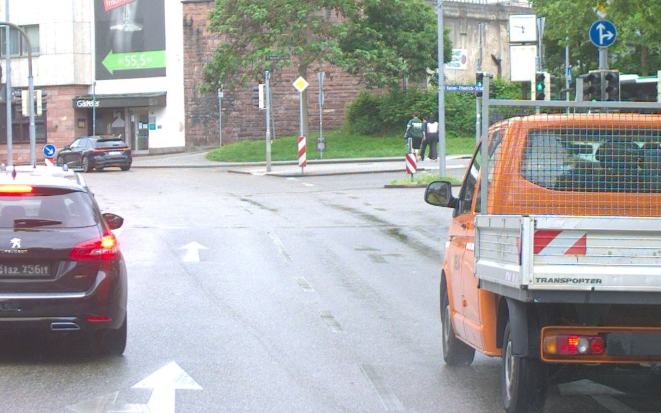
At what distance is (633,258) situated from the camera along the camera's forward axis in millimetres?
10706

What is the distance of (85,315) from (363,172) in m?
52.2

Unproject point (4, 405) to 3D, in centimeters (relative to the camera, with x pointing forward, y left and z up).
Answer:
(1293, 212, -129)

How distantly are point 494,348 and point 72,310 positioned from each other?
3.06 meters

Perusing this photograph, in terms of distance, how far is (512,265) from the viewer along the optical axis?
41.8 feet

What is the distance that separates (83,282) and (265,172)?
185ft

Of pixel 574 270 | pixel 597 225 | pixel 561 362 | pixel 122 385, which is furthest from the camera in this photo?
pixel 122 385

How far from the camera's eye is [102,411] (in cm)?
1241

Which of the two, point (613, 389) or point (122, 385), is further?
point (122, 385)

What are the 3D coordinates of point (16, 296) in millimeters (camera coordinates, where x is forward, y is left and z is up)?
(14398, 2281, -650)

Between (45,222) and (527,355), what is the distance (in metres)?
3.86

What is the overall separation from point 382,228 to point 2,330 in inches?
1006

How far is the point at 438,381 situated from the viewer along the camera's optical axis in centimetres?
1462

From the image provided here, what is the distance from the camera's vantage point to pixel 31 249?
14439 mm

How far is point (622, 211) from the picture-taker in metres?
12.9

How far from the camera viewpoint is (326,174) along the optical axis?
66.9 meters

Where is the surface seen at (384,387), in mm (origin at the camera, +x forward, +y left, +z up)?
(14058, -380, -1271)

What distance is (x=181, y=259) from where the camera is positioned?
30454 millimetres

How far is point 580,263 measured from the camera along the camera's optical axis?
1066 cm

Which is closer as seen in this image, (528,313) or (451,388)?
(528,313)

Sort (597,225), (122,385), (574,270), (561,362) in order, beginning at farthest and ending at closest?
(122,385)
(597,225)
(561,362)
(574,270)

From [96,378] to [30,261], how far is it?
0.97m

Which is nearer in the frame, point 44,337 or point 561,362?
point 561,362
